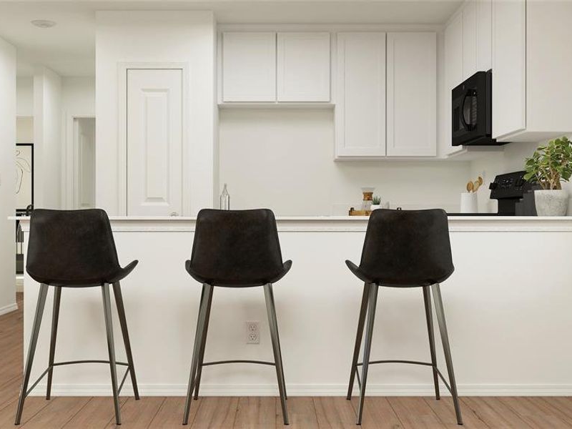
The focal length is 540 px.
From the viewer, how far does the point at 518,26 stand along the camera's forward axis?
3.19 metres

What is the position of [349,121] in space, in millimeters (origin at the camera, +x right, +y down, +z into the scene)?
(537, -787, 4563)

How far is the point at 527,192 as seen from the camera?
326 centimetres

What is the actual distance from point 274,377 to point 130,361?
29.0 inches

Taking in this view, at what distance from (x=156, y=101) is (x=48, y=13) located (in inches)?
44.1

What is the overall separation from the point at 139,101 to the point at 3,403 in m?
2.44

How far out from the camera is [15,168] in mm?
5254

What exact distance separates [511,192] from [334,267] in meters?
1.67

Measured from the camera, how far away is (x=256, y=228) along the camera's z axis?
2.36m

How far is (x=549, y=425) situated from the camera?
95.4 inches

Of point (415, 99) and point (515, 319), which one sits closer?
point (515, 319)

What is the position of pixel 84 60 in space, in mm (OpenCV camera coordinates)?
(-2126, -1621, 5594)

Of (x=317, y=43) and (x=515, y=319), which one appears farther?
(x=317, y=43)

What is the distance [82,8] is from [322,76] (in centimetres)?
197

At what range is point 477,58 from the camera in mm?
3791

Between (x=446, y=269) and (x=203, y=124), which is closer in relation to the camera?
(x=446, y=269)

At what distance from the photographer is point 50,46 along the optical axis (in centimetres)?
514

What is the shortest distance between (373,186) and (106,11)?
2672 mm

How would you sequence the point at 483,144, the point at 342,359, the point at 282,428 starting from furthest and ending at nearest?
the point at 483,144 > the point at 342,359 > the point at 282,428

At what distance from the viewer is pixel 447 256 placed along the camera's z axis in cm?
241

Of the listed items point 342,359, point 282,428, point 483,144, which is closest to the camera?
point 282,428

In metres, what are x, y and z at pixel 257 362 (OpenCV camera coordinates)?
(-0.13, 0.70, 2.52)

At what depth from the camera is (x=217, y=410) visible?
2.57 meters
